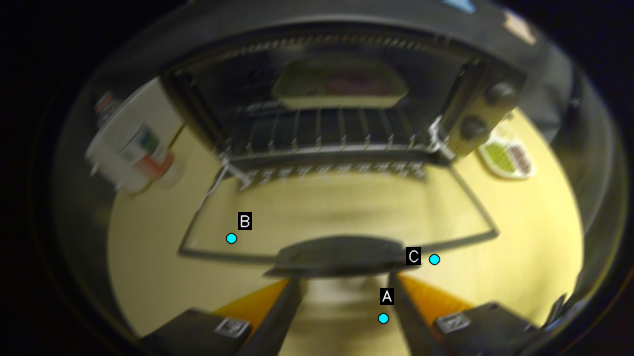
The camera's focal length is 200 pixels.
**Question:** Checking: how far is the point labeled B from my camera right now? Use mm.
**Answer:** 196mm

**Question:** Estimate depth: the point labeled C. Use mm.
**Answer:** 152mm

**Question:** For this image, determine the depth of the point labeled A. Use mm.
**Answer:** 129mm

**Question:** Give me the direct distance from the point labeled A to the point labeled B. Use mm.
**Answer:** 191mm

